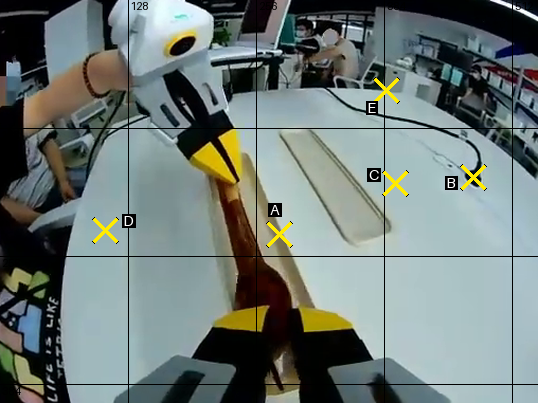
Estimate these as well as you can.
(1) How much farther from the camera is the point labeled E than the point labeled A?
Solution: roughly 241.7 cm
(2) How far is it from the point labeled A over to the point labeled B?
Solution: roughly 36.2 cm
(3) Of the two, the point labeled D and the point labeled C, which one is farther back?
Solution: the point labeled C
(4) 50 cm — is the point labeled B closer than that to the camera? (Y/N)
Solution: Y
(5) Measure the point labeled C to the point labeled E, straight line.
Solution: roughly 320.9 cm
